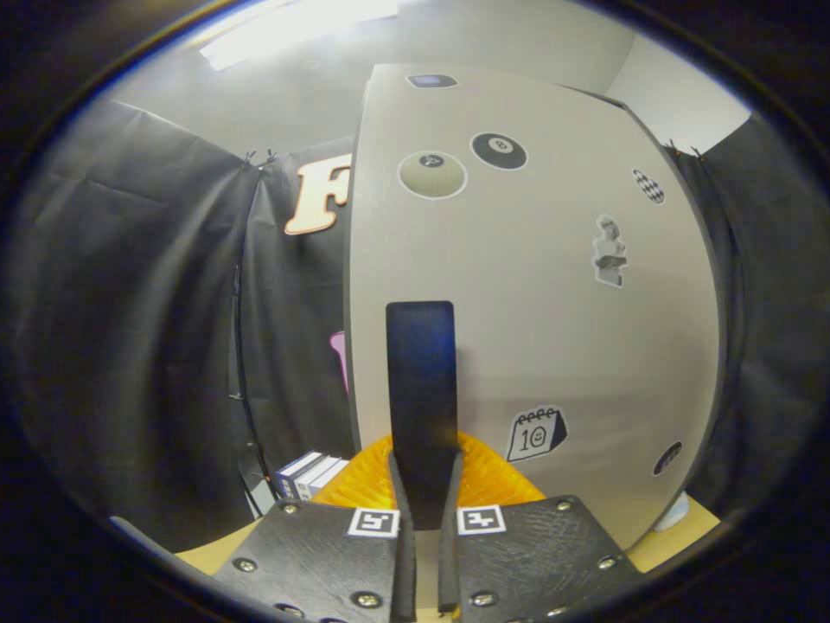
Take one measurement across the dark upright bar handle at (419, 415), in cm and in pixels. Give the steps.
Real size ≈ 2.7 cm
Edges: (391, 416), (457, 414)
Size in the image = √((457 - 391)² + (416 - 414)²) = 66 px
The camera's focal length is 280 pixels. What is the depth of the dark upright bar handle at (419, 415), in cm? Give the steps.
Depth = focal length · real size / size in the image = 280 · 2.7 / 66 = 11.5 cm
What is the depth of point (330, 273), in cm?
52.2
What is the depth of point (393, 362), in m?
0.113
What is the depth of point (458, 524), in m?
0.060
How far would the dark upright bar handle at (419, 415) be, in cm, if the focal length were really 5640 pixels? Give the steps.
Depth = focal length · real size / size in the image = 5640 · 2.7 / 66 = 230.7 cm
